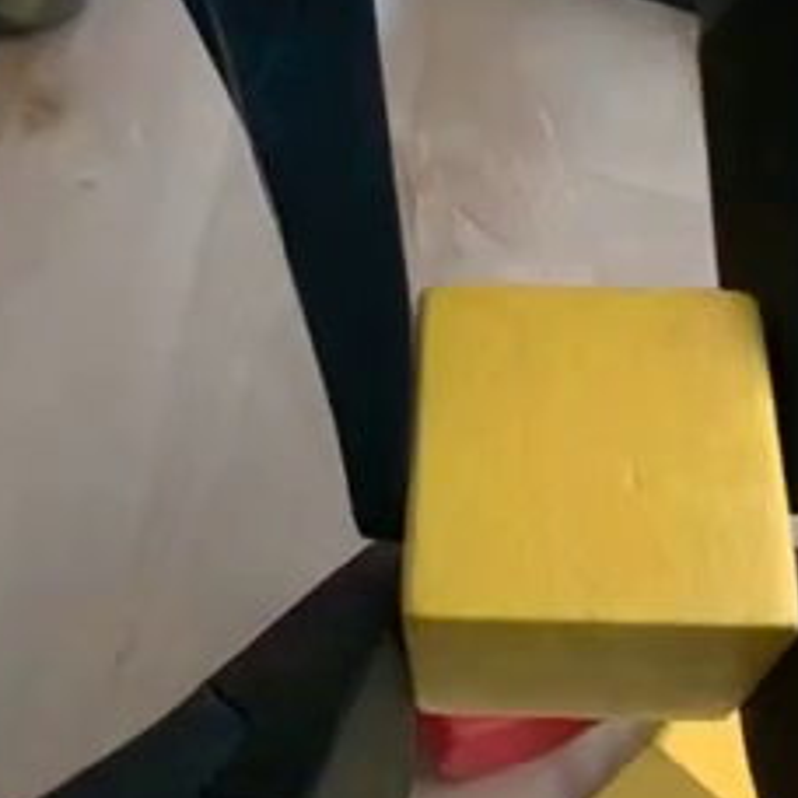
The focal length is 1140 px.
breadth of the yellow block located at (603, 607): 2.9 cm.
